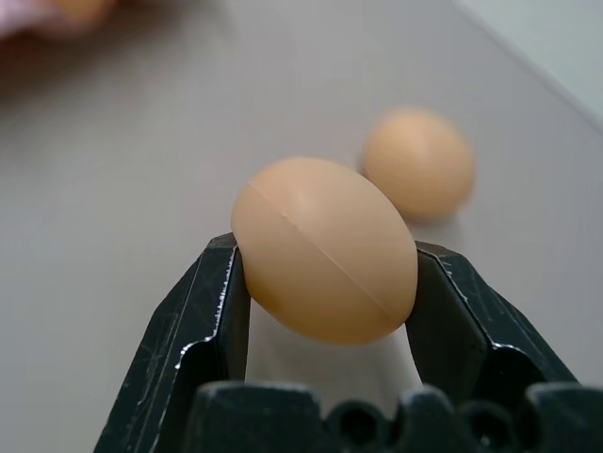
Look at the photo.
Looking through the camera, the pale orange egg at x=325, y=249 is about 3.0 inches away.
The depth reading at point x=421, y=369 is 3.1 inches.
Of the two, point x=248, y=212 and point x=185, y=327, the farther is point x=248, y=212.
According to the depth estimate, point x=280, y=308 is 3.1 inches from the camera.
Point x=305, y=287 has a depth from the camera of 3.0 inches.
